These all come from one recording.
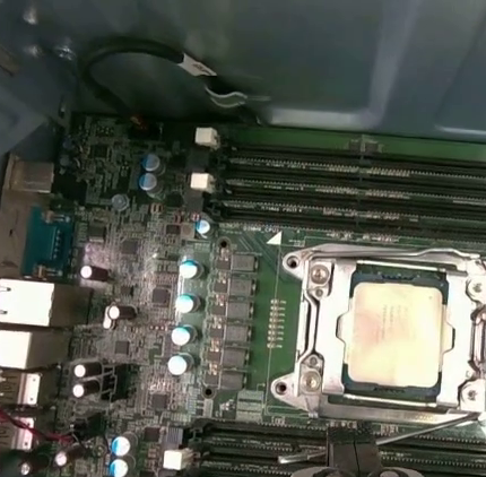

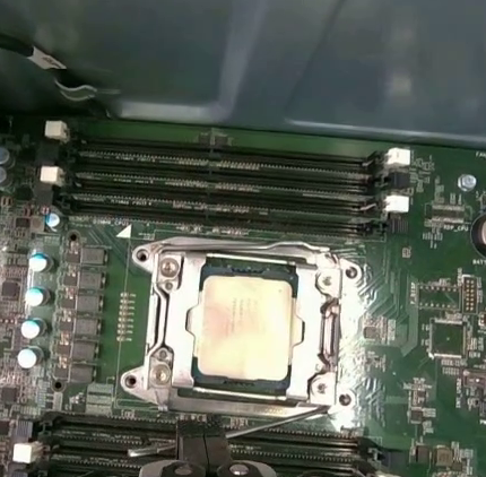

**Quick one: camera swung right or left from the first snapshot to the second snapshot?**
right

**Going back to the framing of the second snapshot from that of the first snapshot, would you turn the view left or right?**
right

